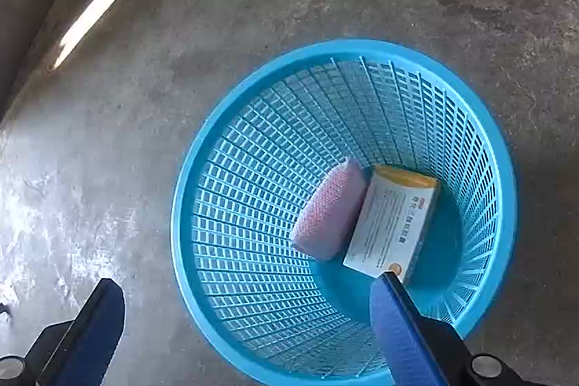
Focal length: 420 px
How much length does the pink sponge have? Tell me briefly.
At its longest, the pink sponge measures roughly 11.1 cm.

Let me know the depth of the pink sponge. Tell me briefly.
Relative to the camera, the pink sponge sits at a depth of 42.4 cm.

